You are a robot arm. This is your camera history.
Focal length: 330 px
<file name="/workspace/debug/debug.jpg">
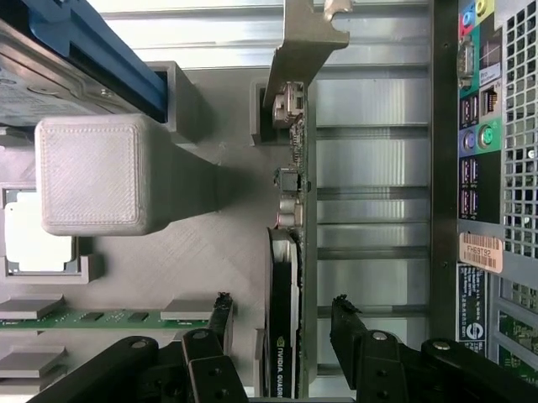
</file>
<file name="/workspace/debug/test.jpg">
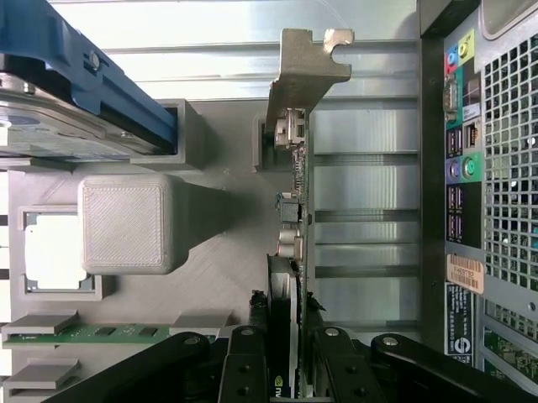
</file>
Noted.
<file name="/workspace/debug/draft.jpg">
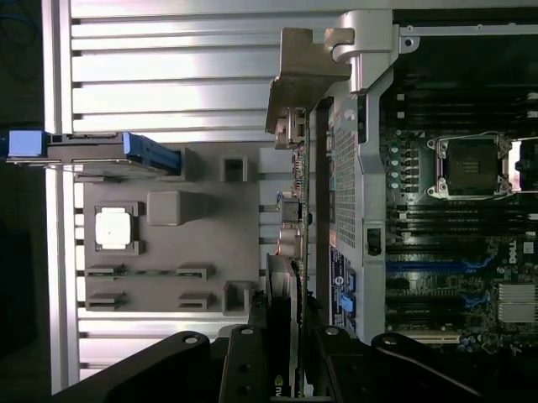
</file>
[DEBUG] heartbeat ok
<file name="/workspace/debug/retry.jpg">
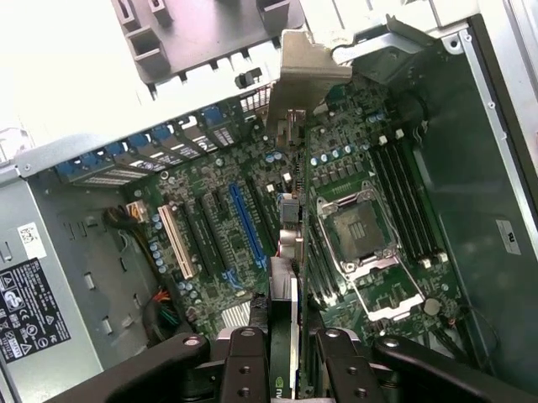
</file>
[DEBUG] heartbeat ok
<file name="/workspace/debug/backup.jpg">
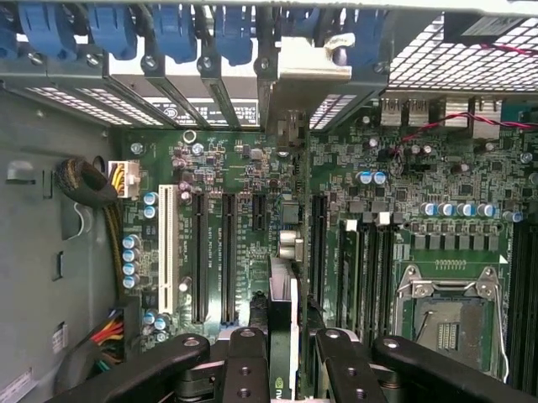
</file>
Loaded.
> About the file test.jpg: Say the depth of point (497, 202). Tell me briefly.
Point (497, 202) is at a depth of 16.5 cm.
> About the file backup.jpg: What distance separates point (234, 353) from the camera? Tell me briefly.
Looking through the camera, point (234, 353) is about 9.4 cm away.
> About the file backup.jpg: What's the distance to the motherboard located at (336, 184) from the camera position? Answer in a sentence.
Relative to the camera, the motherboard located at (336, 184) sits at a depth of 22.9 cm.
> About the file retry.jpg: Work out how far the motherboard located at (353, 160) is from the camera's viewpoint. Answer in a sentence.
Seen from the camera, the motherboard located at (353, 160) lies at a depth of 38.0 cm.
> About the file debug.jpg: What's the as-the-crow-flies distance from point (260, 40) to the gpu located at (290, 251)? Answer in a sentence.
The distance from point (260, 40) to the gpu located at (290, 251) is 15.1 cm.
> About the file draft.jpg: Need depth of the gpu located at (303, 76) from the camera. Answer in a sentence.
The estimated depth of the gpu located at (303, 76) from the camera is 11.3 cm.
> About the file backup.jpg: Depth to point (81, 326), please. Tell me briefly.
From the lens, point (81, 326) is about 19.2 cm away.
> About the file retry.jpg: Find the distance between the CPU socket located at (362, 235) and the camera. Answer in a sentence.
The distance between the lens and the CPU socket located at (362, 235) is 38.0 cm.
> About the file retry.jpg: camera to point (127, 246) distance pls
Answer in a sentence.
As far as I can tell, point (127, 246) is 34.5 cm from the camera.
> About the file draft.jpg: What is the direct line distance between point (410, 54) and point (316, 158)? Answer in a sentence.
Point (316, 158) lies at a distance from point (410, 54) of about 16.5 cm.
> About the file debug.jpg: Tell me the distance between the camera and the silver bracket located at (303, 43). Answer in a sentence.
In camera coordinates, the silver bracket located at (303, 43) has a depth of 9.5 cm.
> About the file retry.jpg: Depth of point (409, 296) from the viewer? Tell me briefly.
Measured from the camera, point (409, 296) is 38.3 cm away.
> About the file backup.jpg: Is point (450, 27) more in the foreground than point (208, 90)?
Yes
